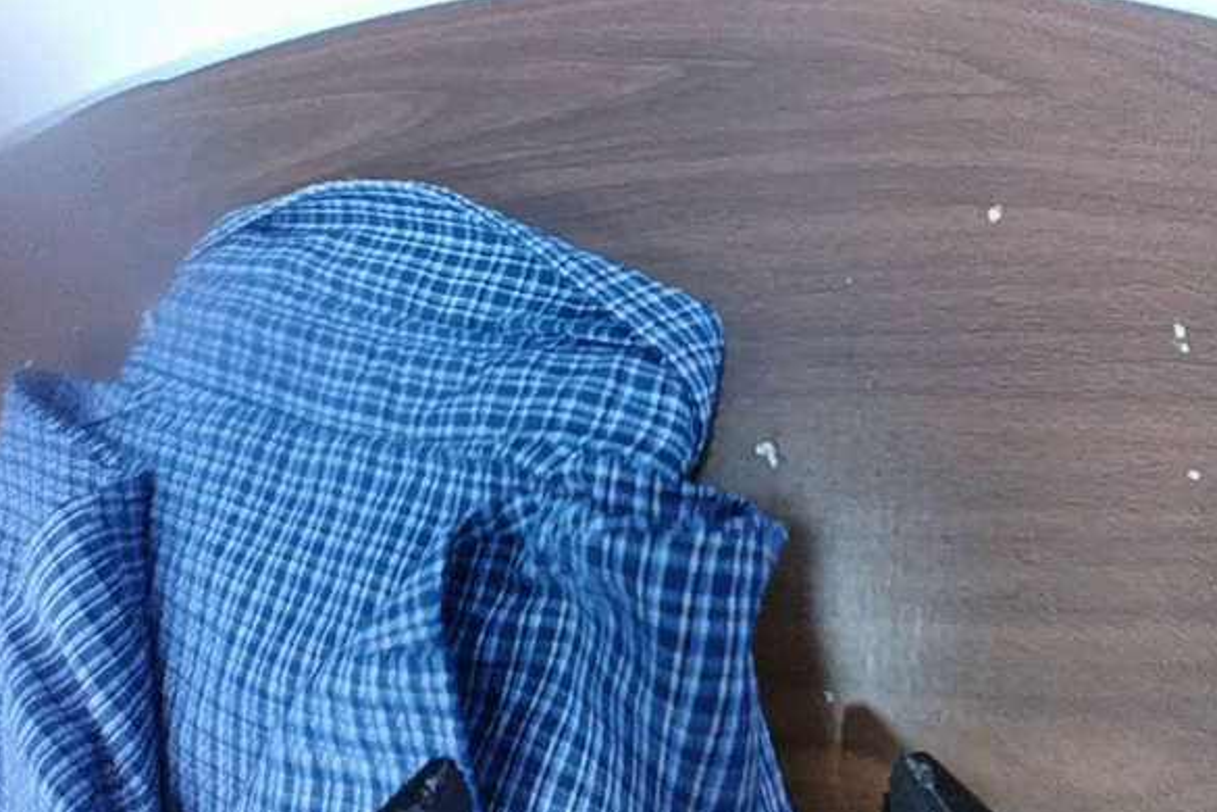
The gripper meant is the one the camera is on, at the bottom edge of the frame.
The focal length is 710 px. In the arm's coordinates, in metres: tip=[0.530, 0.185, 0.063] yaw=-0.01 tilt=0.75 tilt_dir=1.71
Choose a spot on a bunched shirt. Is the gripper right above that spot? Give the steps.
Bunched shirt: at (410, 554)
Going straight down, the gripper lands at: (698, 772)
Error right in the picture ≈ -0.062 m
Error up in the picture ≈ 0.042 m
Picture right, in the arm's axes = (cos(yaw), sin(yaw)) = (cos(-0.01), sin(-0.01)) = (1.000, -0.010)
Picture up, in the arm's axes = (-sin(yaw), cos(yaw)) = (0.010, 1.000)
Move = error right × picture right + error up × picture up = -0.062 × (1.000, -0.010) + 0.042 × (0.010, 1.000) = (-0.062, 0.043) m
Goal = tip + move = (0.530, 0.185) + (-0.062, 0.043) = (0.468, 0.228) m
Distance to move = √((-0.062)² + 0.043²) = 0.075 m
Lined up (within 0.02 m)? 0.075 ≥ 0.02, so no
